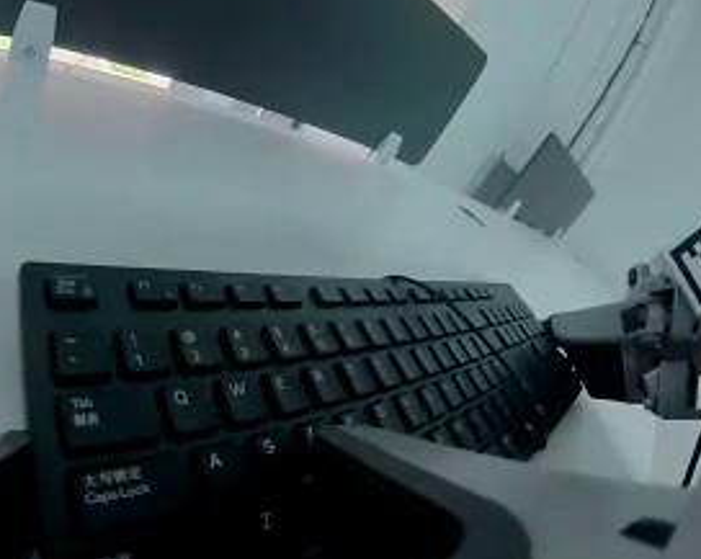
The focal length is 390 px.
**Let me know the depth of the point at 277,176.
A) 15.8cm B) 33.3cm C) 147.1cm D) 69.9cm**
B

**How much further away from here is the point at 16,202 than the point at 173,459?
A) 3.3cm B) 5.8cm C) 10.3cm D) 1.8cm**
A

**From this vantage point, how far off is the point at 534,300?
A) 26.3cm B) 56.4cm C) 82.6cm D) 38.5cm**
B

